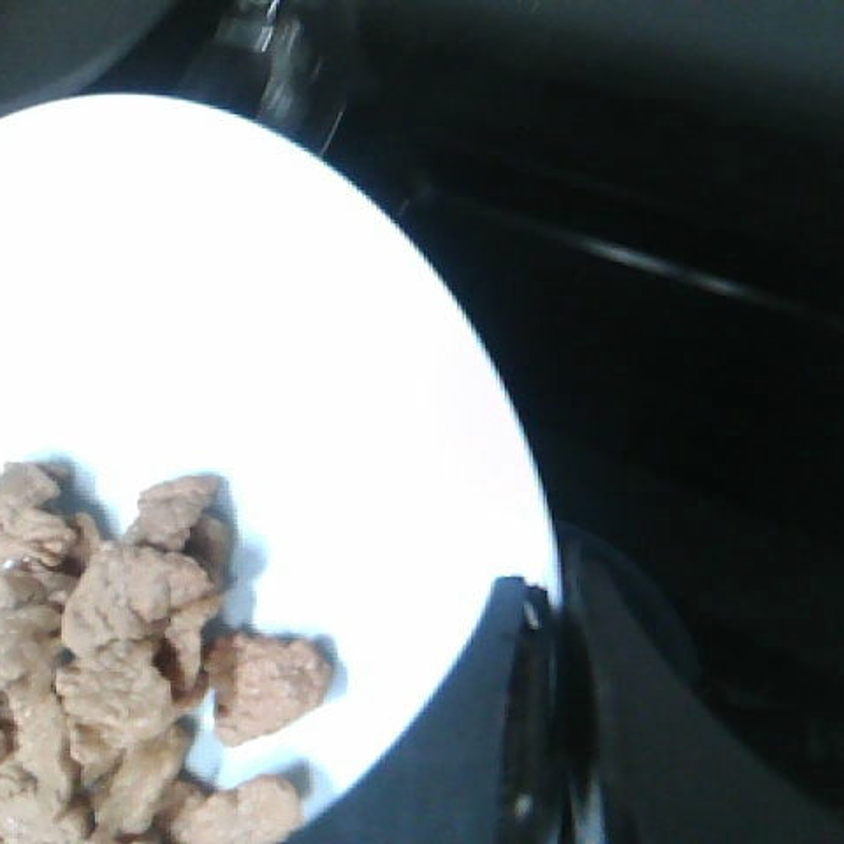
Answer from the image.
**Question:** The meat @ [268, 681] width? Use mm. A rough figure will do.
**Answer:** approx. 19 millimeters

